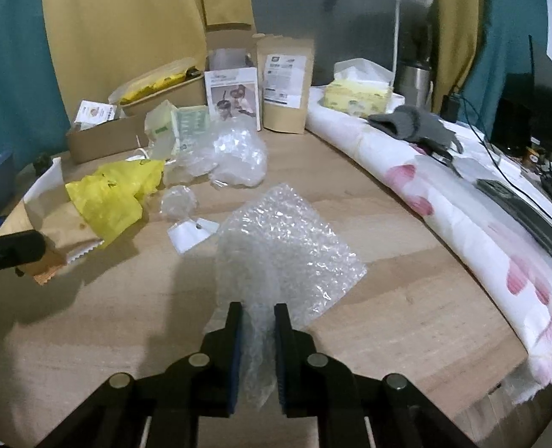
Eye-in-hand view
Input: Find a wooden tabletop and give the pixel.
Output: (401,297)
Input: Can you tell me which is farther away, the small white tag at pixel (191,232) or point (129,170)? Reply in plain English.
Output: Probably point (129,170).
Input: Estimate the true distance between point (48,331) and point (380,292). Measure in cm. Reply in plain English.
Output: It comes to 28.5 cm.
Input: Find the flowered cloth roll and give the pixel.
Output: (464,221)
